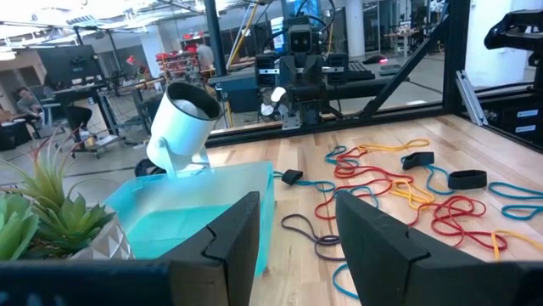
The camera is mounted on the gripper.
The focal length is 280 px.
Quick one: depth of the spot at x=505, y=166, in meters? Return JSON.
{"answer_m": 0.349}
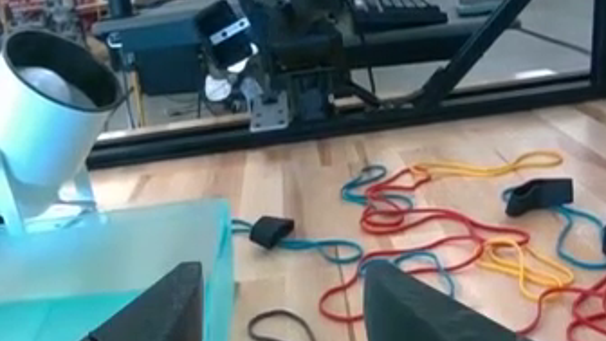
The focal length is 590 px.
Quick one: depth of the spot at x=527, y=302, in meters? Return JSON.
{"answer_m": 0.322}
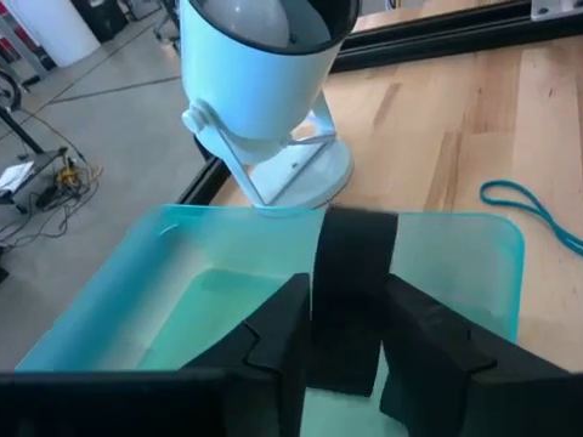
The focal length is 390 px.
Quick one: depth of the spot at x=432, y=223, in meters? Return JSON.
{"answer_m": 0.196}
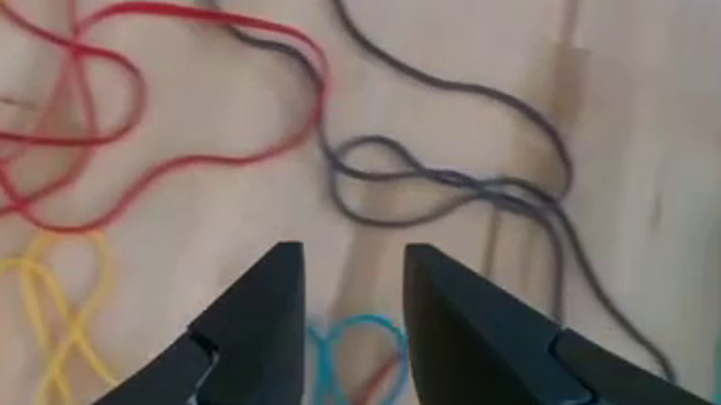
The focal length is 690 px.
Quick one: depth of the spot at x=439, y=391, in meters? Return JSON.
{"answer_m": 0.091}
